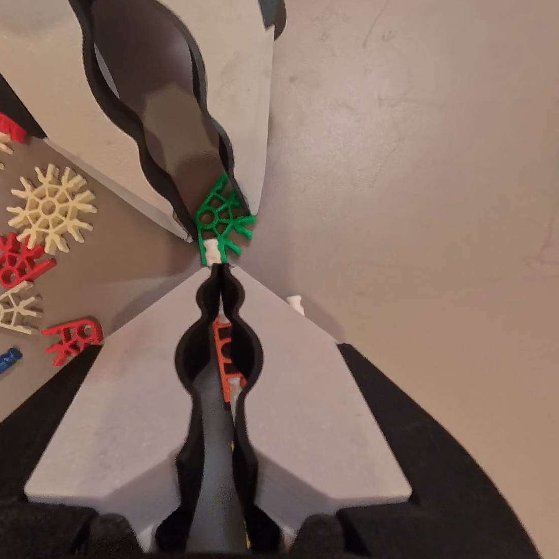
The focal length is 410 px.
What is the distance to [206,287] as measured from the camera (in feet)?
0.39

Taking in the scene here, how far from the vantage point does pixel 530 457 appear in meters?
0.16

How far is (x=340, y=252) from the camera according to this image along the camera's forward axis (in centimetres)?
16.6

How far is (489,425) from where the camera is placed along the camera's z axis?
0.16 metres

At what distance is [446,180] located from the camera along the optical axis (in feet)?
0.56

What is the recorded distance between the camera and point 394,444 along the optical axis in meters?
0.07

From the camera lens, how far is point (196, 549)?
5.81 inches

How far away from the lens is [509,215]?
0.17 meters

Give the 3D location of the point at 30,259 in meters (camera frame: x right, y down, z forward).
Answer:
(-0.106, -0.008, 0.159)

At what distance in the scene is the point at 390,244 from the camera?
167 millimetres

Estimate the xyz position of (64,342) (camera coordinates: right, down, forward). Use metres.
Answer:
(-0.088, 0.026, 0.152)

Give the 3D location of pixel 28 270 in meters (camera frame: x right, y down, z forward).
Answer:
(-0.109, -0.003, 0.162)

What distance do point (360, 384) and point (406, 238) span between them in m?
0.09
